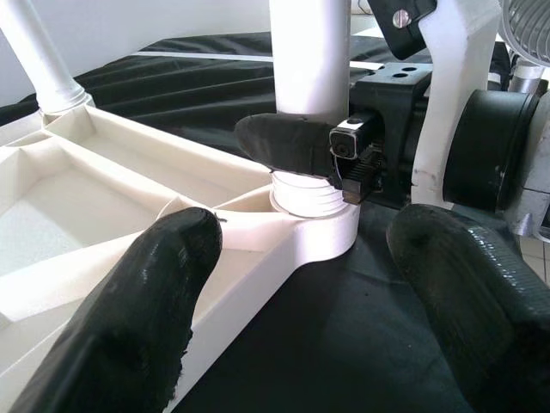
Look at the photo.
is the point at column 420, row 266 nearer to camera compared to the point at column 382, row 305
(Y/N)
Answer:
Y
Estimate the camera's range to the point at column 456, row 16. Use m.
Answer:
0.103 meters
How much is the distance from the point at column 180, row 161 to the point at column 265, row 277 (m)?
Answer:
0.157 meters
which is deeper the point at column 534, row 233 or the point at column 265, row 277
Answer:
The point at column 265, row 277
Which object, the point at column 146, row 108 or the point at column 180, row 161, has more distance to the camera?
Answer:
The point at column 146, row 108
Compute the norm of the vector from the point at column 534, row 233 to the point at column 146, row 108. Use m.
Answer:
0.474 meters
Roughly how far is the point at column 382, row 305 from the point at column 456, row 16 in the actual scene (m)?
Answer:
0.145 meters
